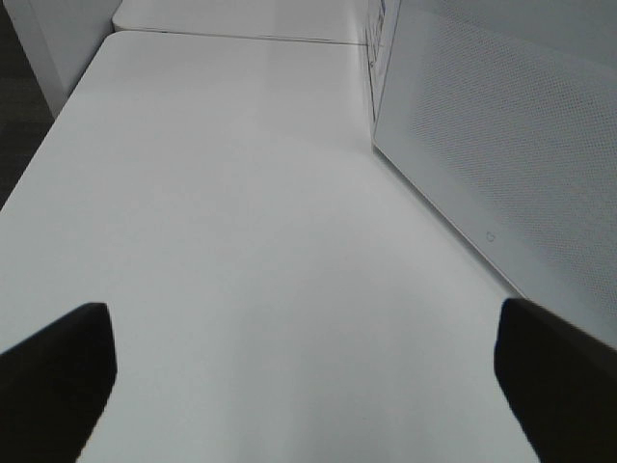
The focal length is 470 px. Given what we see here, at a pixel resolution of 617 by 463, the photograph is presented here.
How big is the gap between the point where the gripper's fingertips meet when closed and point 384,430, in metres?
0.243

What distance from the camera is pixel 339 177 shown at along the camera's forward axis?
1.642 feet

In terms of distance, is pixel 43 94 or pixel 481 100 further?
pixel 43 94

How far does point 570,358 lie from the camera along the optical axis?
93 mm

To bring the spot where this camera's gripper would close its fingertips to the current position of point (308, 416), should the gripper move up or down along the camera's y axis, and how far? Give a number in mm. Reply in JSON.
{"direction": "down", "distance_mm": 110}

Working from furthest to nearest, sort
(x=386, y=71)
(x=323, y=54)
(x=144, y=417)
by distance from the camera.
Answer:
1. (x=323, y=54)
2. (x=386, y=71)
3. (x=144, y=417)

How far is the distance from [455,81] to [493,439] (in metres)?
0.265

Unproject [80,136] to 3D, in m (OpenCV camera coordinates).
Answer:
(-0.248, -0.081, 0.526)

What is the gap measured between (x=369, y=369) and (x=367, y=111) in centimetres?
33.2

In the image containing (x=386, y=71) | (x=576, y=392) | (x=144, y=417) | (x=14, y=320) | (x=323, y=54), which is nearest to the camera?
(x=576, y=392)

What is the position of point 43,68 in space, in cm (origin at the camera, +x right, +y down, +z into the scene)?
(-30.5, -16.6, 55.8)

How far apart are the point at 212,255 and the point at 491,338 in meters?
0.242

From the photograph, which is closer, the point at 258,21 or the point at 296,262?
the point at 296,262

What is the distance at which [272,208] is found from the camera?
0.464m

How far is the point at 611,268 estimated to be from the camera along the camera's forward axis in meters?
0.309

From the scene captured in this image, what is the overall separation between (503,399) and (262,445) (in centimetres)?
17.4

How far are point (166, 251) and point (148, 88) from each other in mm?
265

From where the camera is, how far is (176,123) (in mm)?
548

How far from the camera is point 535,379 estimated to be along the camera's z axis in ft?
0.344

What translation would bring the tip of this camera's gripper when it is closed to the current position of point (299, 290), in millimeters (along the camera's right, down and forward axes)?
(-6, 36, 280)

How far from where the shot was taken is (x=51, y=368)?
93mm

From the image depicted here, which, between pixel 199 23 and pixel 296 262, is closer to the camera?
pixel 296 262

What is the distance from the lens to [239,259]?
0.420m

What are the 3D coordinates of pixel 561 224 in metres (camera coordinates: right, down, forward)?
(0.178, 0.010, 0.334)

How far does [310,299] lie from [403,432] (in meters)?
0.121

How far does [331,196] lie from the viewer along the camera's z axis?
0.481m

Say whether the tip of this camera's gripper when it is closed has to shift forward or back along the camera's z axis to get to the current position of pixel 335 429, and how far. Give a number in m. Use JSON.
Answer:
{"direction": "forward", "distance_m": 0.205}
